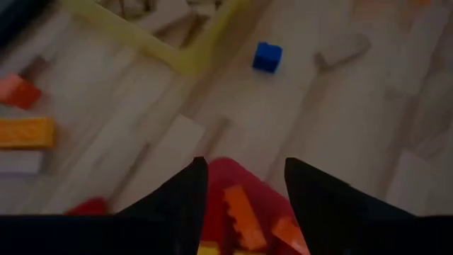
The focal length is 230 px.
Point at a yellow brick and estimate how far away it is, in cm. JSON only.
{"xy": [25, 133], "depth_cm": 25.5}
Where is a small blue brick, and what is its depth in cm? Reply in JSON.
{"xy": [267, 55], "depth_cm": 28.5}
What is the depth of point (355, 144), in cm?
29.3
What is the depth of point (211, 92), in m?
0.303
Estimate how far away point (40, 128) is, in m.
0.259
